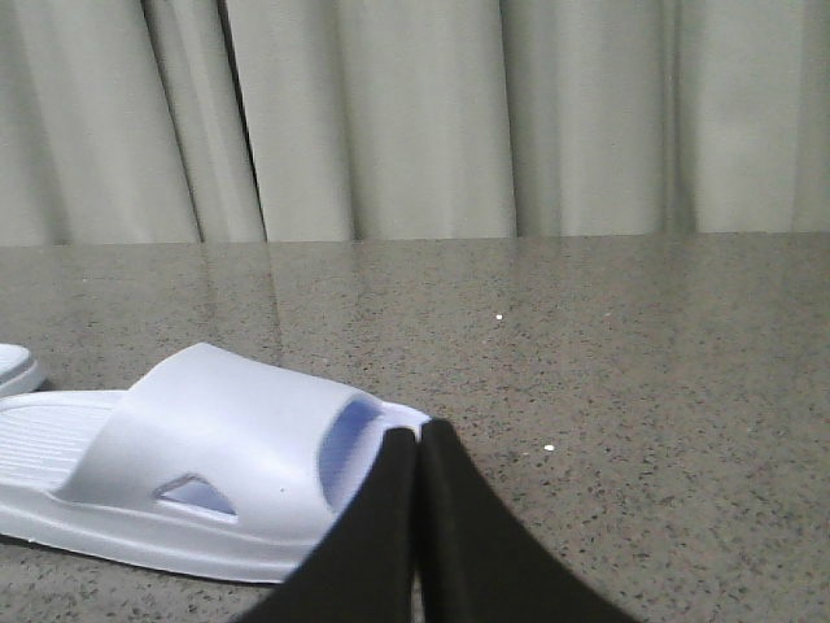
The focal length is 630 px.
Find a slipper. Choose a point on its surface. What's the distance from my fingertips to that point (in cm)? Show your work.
Where the fingertips would meet: at (423, 470), depth ~ 11.7 cm
Slipper: at (212, 470), depth ~ 22.8 cm
Ahead = object depth - fingertip depth = 22.8 - 11.7 = 11.1 cm
Right of the fingertips ~ -7.5 cm
Down from the fingertips ~ 3.0 cm
Straight-line distance = sqrt(ahead**2 + right**2 + down**2) = sqrt(11.1**2 + (-7.5)**2 + 3.0**2) = 13.7 cm
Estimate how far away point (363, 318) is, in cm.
46.2
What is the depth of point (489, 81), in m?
0.593
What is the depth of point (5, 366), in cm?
35.8
